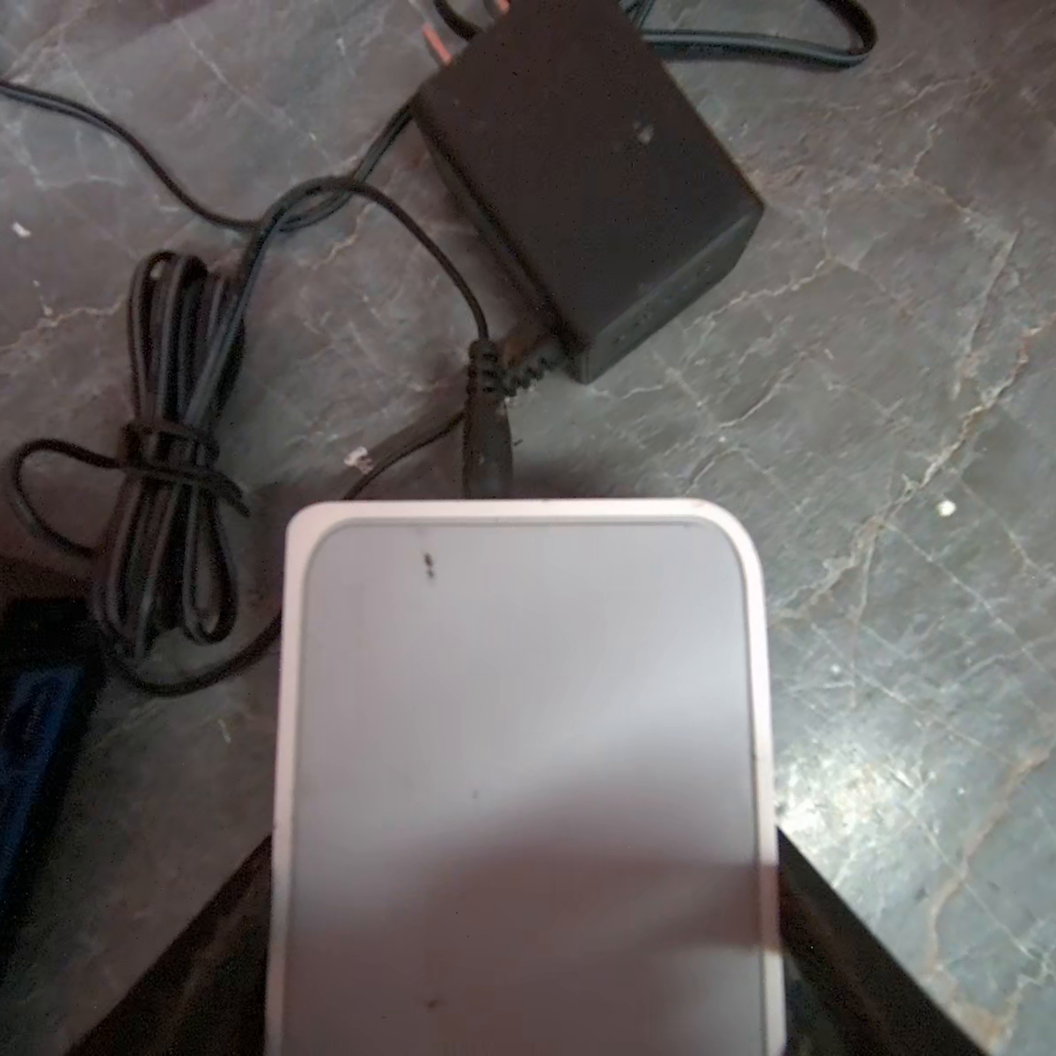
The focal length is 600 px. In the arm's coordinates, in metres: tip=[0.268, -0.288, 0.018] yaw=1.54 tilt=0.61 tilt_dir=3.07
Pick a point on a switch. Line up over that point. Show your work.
Switch: pixel (519, 778)
Going straight down, the gripper lands at: (511, 868)
Gap right in the picture ~ 0.001 m
Gap up in the picture ~ 0.016 m
Picture right, in the arm's axes = (cos(yaw), sin(yaw)) = (cos(1.54), sin(1.54)) = (0.031, 1.000)
Picture up, in the arm's axes = (-sin(yaw), cos(yaw)) = (-1.000, 0.031)
Move = gap right * picture right + gap up * picture up = 0.001 * (0.031, 1.000) + 0.016 * (-1.000, 0.031) = (-0.016, 0.001) m
Goal = tip + move = (0.268, -0.288) + (-0.016, 0.001) = (0.252, -0.287) m
Distance to move = sqrt((-0.016)**2 + 0.001**2) = 0.016 m
Lined up before moving (within 0.02 m)? 0.016 < 0.02, so yes
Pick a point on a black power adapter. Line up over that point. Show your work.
Black power adapter: pixel (592, 172)
Going straight down, the gripper lands at: (511, 868)
Gap right in the picture ~ 0.013 m
Gap up in the picture ~ 0.100 m
Picture right, in the arm's axes = (cos(yaw), sin(yaw)) = (cos(1.54), sin(1.54)) = (0.031, 1.000)
Picture up, in the arm's axes = (-sin(yaw), cos(yaw)) = (-1.000, 0.031)
Move = gap right * picture right + gap up * picture up = 0.013 * (0.031, 1.000) + 0.100 * (-1.000, 0.031) = (-0.100, 0.016) m
Goal = tip + move = (0.268, -0.288) + (-0.100, 0.016) = (0.168, -0.272) m
Distance to move = sqrt((-0.100)**2 + 0.016**2) = 0.101 m
Lined up before moving (within 0.02 m)? 0.101 >= 0.02, so no
